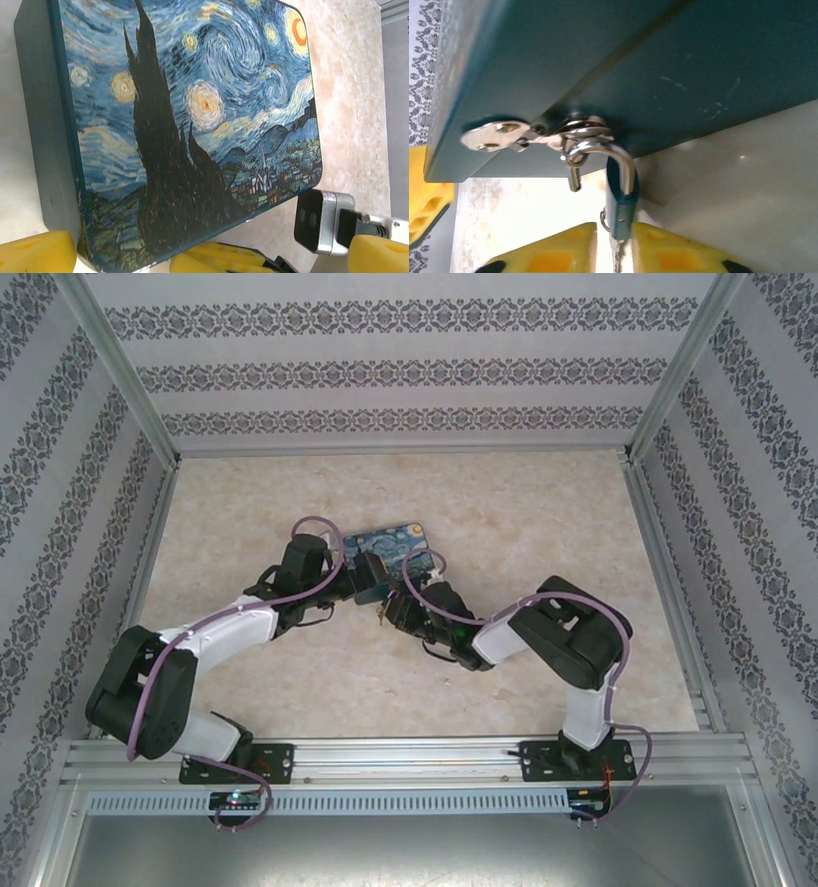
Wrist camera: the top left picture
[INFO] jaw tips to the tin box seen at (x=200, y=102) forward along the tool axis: 5.3 cm
